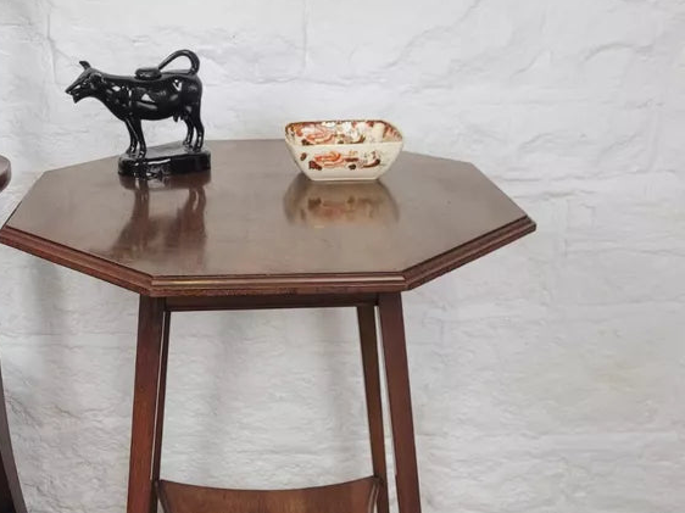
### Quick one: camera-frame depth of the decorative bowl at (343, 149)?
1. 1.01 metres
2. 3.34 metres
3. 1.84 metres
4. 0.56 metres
3

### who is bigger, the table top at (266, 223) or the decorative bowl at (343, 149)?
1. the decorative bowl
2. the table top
2

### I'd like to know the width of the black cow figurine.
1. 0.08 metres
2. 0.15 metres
2

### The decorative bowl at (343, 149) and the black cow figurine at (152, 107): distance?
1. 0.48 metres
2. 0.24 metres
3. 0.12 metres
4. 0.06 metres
2

